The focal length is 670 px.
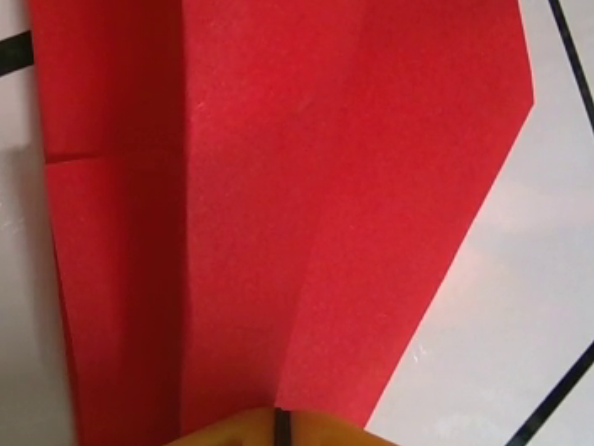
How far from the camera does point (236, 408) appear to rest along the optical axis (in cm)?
8.9

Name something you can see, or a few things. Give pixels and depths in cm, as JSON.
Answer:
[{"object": "paper", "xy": [293, 132], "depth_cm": 9.2}]

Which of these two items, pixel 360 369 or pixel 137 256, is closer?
pixel 137 256

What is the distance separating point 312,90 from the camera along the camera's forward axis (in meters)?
0.094

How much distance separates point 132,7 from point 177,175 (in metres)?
0.022

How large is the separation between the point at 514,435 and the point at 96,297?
8.9 centimetres

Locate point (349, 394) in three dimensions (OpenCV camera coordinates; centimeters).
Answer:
(0.8, 2.7, 10.5)

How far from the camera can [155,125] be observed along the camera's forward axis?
8.4 centimetres

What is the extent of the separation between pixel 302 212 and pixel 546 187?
0.069 metres

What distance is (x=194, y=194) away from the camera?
0.275ft

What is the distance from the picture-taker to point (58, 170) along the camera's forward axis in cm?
8.0

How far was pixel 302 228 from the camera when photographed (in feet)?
0.312

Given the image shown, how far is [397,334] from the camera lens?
0.112 m

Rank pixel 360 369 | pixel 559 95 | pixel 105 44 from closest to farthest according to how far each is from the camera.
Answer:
1. pixel 105 44
2. pixel 360 369
3. pixel 559 95

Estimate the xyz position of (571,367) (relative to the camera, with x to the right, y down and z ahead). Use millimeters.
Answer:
(58, 30, 143)

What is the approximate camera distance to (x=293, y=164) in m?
0.093

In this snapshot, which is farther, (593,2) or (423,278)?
(593,2)
